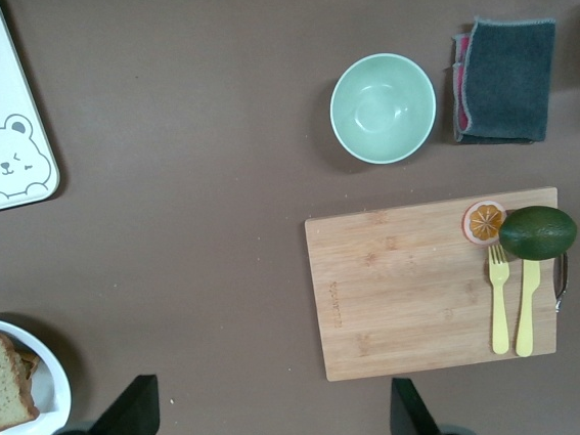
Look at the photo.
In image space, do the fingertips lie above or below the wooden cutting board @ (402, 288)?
Below
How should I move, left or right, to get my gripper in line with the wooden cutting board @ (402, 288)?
Right
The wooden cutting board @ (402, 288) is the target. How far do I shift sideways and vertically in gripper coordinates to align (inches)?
Right: 5.8 in and down: 1.7 in
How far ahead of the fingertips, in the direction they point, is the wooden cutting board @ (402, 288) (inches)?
Roughly 14.6 in
